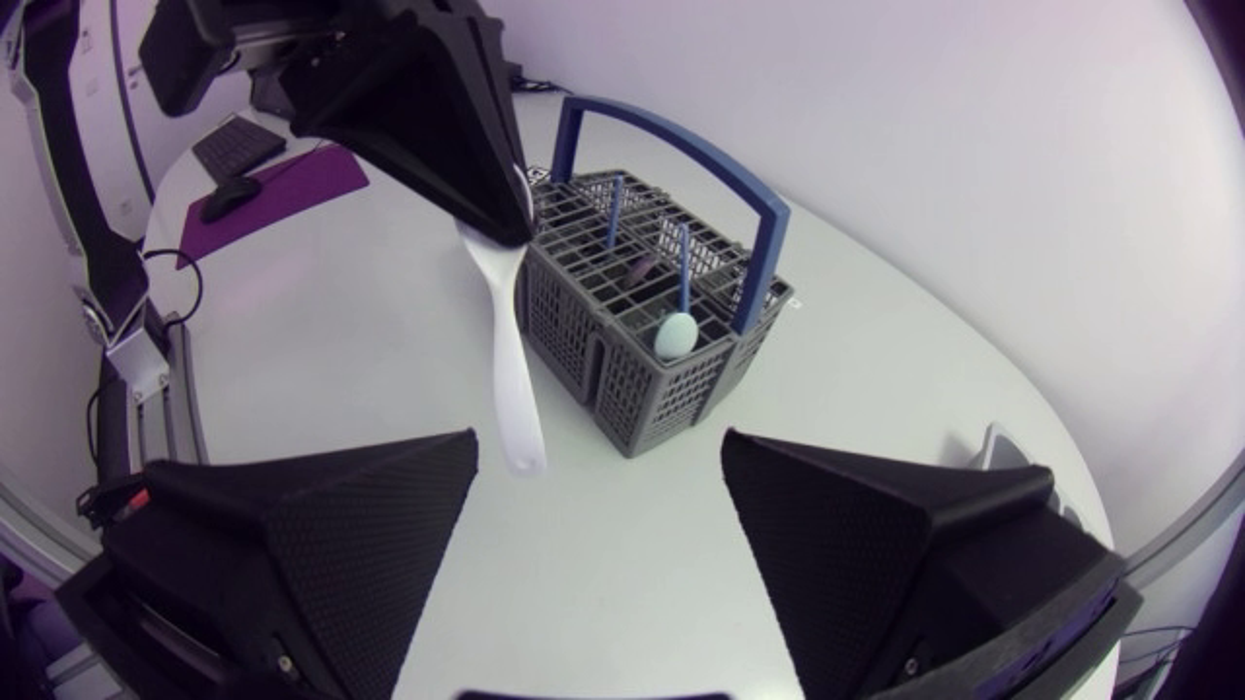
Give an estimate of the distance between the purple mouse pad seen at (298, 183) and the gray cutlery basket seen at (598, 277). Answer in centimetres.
61.8

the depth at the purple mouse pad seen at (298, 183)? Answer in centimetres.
58.7

